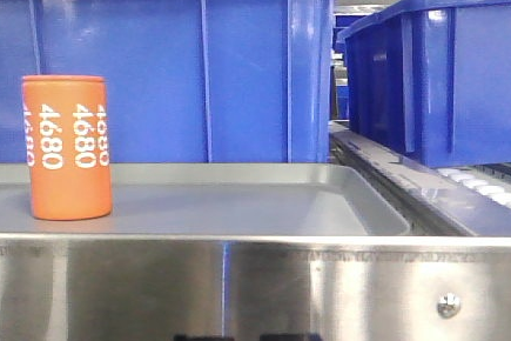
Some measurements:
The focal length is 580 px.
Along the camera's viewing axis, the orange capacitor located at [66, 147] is 33 cm out.
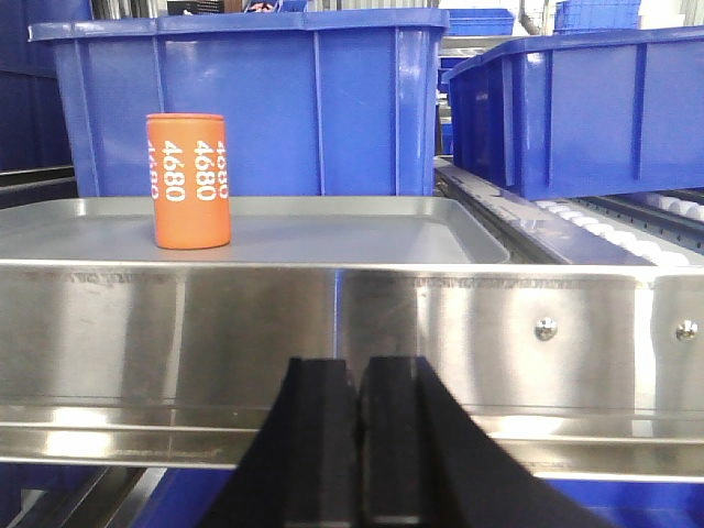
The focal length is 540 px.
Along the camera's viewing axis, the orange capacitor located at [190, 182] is 33 cm out.
